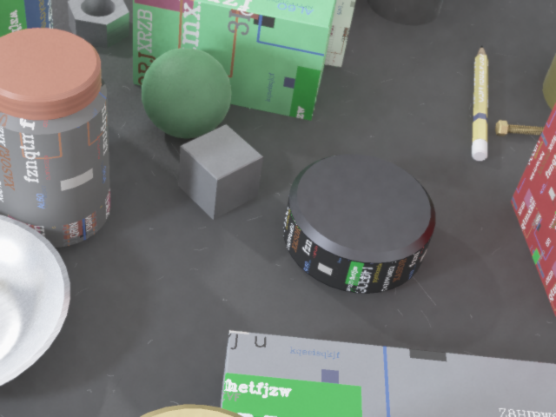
Given the spot at 345,349 and the block at 220,171, the farther one from the lens is the block at 220,171.
Given the can at 358,223 and the bolt at 516,129, the farther one from the lens is the bolt.
Given the spot at 301,250 and the jar at 53,135, the farther one from the lens is the spot at 301,250.
Given the spot at 76,241 and the spot at 334,56, the farther one from the lens is the spot at 334,56.
The estimated depth of the spot at 163,129 from the camera is 53.6 centimeters.
Along the camera's viewing axis, the spot at 532,329 is 48.2 centimeters out.
Seen from the camera, the spot at 337,270 lies at a depth of 46.9 centimeters.
From the spot at 532,329 to the spot at 163,129 it is 25.1 centimeters.
